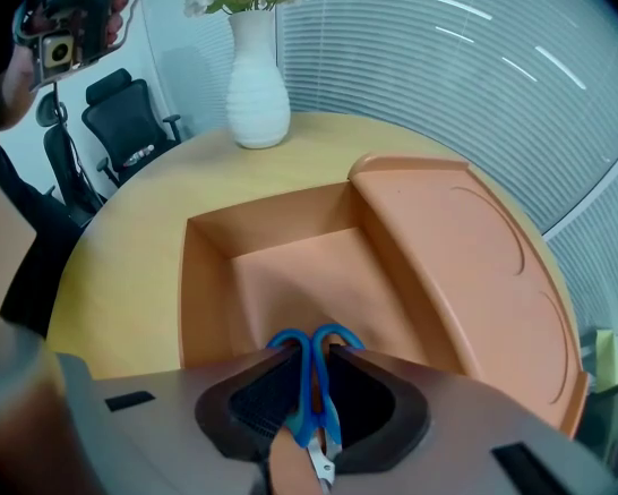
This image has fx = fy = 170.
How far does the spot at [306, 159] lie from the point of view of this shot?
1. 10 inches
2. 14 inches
1
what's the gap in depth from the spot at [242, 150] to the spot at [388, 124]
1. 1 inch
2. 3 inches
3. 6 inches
3
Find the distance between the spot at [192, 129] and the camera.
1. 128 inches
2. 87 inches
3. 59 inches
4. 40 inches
4
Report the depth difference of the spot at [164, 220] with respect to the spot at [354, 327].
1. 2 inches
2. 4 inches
1
